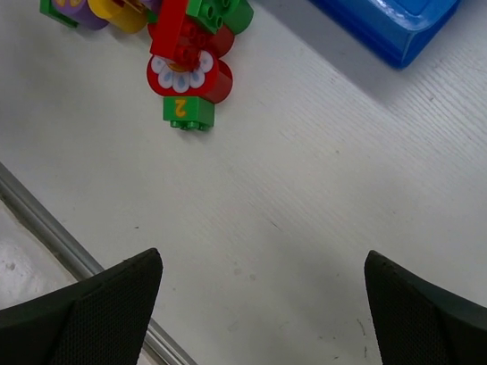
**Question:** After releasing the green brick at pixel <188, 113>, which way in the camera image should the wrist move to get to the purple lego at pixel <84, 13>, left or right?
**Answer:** Left

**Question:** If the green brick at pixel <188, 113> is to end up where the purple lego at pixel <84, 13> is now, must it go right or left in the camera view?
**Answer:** Left

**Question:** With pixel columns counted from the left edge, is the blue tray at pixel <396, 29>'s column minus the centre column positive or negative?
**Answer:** Positive

